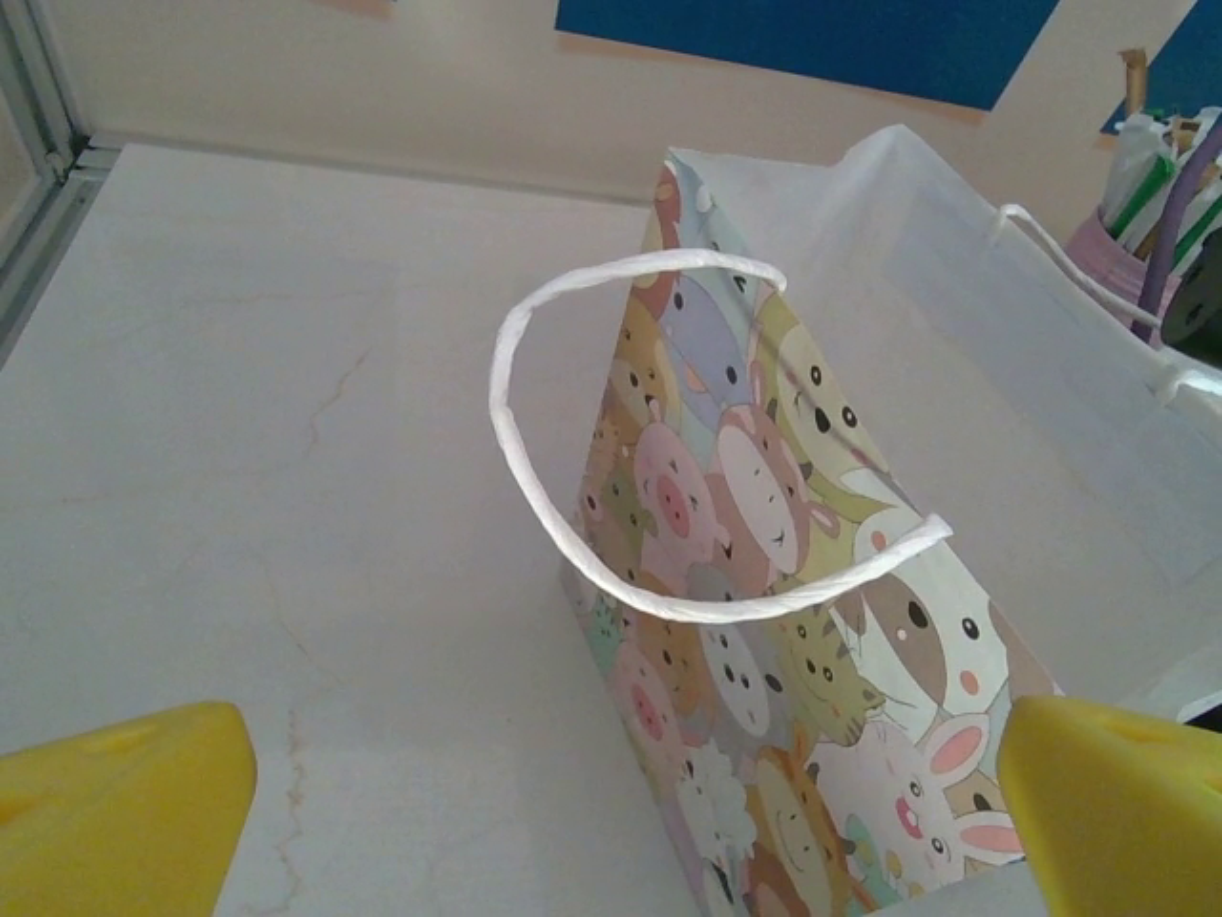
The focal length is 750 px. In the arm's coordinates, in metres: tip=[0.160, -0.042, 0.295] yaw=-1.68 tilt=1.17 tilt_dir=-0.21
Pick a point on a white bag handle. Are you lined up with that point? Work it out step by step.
White bag handle: at (676, 258)
Going straight down, the gripper lands: below the image
Gap right in the image ≈ 0.023 m
Gap up in the image ≈ 0.149 m
Image right, in the arm's axes = (cos(yaw), sin(yaw)) = (cos(-1.68), sin(-1.68)) = (-0.109, -0.994)
Image up, in the arm's axes = (-sin(yaw), cos(yaw)) = (0.994, -0.109)
Move = gap right × image right + gap up × image up = 0.023 × (-0.109, -0.994) + 0.149 × (0.994, -0.109) = (0.146, -0.039) m
Goal = tip + move = (0.160, -0.042) + (0.146, -0.039) = (0.306, -0.081) m
Distance to move = √(0.146² + (-0.039)²) = 0.151 m
Lined up (within 0.02 m)? 0.151 ≥ 0.02, so no
